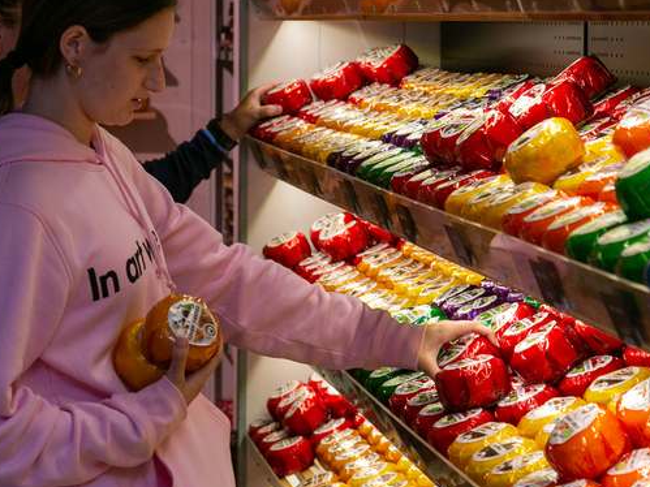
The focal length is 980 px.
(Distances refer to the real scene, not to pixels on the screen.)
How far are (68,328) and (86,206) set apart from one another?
0.63 feet

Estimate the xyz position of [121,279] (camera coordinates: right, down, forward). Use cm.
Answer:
(-32, 6, 157)

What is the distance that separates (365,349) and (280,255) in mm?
916

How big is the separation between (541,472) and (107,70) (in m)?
0.91

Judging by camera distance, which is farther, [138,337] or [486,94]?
[486,94]

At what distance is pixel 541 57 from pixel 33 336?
4.46 ft

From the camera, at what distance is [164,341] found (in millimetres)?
1522

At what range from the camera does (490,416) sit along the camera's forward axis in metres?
1.72

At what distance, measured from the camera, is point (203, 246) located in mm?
1999

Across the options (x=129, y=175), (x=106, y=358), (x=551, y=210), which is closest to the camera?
(x=551, y=210)

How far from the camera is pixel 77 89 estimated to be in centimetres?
158

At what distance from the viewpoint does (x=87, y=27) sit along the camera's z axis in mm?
1527

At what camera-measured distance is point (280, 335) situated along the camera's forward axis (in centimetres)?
204

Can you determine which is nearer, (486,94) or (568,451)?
(568,451)

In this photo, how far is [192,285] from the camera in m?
2.01

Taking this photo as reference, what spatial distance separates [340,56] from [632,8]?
1906 mm

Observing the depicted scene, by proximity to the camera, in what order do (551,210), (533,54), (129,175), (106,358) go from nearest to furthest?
(551,210) → (106,358) → (129,175) → (533,54)

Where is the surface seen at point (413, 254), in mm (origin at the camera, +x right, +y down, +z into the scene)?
(230, 29, 2540)

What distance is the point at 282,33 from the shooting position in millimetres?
2886

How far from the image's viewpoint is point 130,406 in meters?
1.50

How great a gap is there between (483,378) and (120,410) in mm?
623

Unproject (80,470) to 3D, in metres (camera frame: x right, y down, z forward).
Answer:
(-0.36, 0.33, 1.46)

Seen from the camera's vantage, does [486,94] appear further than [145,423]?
Yes
